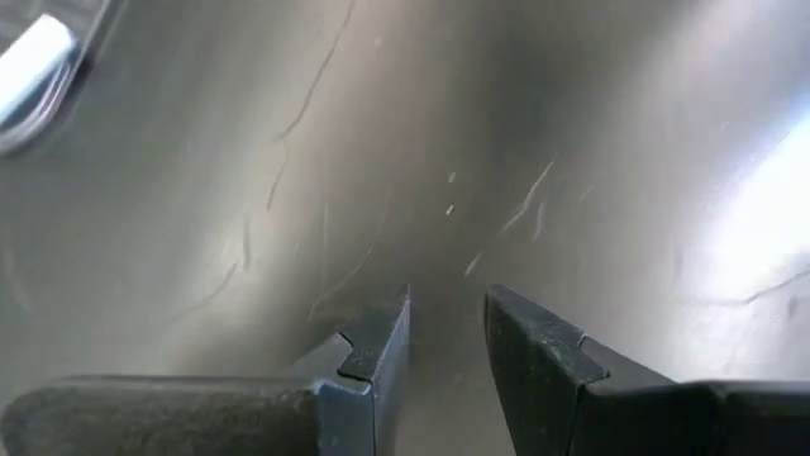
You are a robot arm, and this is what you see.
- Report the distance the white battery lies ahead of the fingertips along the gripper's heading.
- Something like 4.7 centimetres.
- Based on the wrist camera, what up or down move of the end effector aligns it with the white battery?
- 6.5 centimetres up in the wrist view.
